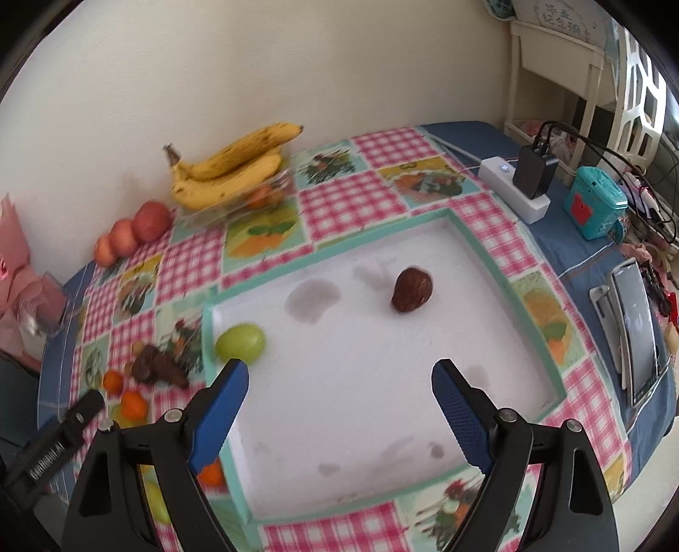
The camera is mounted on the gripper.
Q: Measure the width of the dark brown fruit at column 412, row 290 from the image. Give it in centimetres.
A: 3.3 centimetres.
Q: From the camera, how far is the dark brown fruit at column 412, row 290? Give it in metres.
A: 0.219 metres.
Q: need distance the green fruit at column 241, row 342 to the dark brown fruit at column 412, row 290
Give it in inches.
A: 6.2 inches.
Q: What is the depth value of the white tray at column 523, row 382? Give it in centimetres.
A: 18.2 centimetres.
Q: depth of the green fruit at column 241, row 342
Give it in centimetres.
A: 21.7 centimetres.
